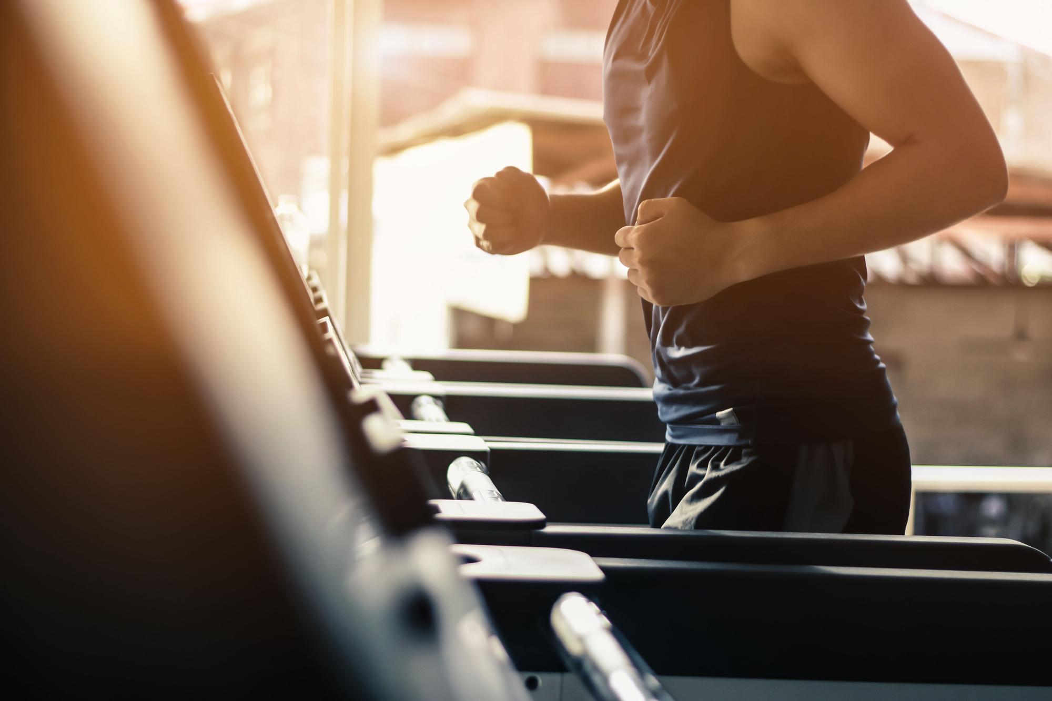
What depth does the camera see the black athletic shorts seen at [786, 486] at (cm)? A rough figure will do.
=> approx. 136 centimeters
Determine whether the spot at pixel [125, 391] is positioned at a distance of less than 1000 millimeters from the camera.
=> yes
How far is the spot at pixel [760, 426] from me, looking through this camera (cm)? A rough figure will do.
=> approx. 136 centimeters
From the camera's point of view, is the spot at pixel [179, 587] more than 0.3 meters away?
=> yes
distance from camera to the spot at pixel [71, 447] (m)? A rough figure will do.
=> approx. 0.84 meters
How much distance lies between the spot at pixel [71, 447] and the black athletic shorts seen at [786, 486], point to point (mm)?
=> approx. 742 millimeters
